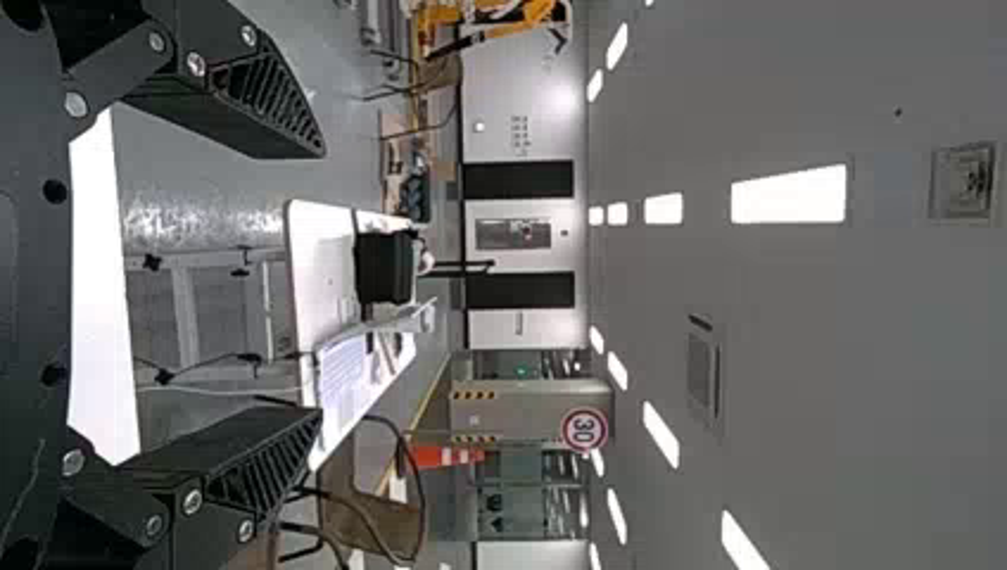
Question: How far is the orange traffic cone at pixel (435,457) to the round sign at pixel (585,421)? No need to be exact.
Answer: 5 ft

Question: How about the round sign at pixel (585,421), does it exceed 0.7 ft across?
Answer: Yes

